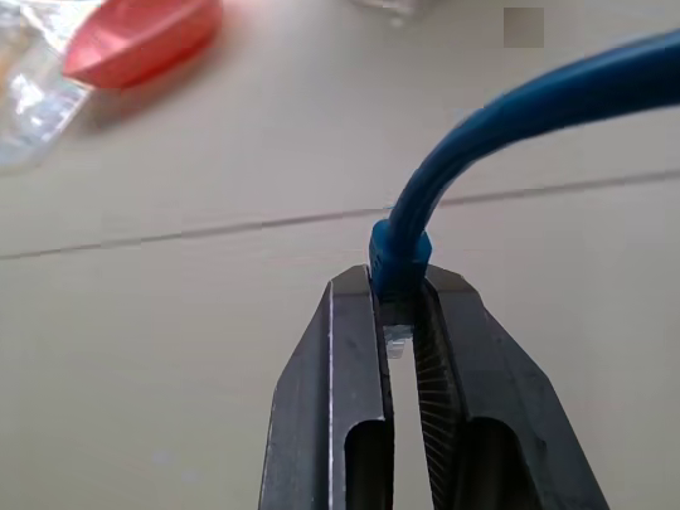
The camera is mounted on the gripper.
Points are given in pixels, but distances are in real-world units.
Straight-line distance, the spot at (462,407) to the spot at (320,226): 18 cm.
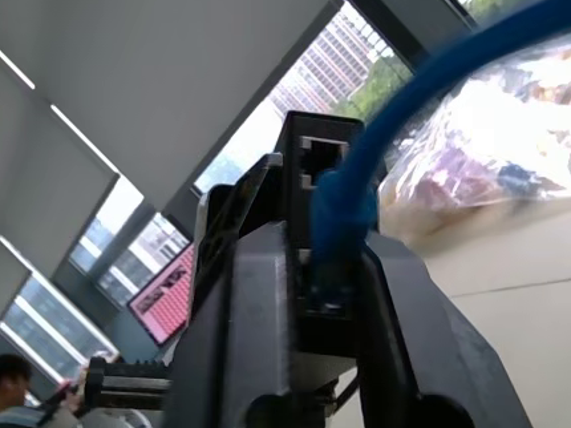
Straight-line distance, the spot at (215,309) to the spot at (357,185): 3 cm.
